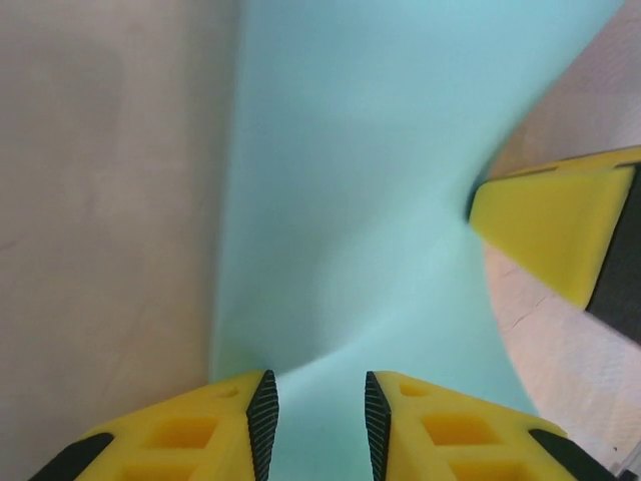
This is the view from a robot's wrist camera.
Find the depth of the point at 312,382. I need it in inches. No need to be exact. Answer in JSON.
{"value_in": 4}
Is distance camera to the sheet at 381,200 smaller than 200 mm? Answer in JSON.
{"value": true}
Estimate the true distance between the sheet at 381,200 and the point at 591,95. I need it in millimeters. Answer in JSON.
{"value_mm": 112}
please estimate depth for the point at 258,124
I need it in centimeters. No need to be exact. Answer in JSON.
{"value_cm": 8}
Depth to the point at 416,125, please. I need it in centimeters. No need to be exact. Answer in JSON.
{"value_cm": 10}
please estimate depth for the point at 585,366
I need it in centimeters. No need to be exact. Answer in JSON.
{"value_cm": 23}
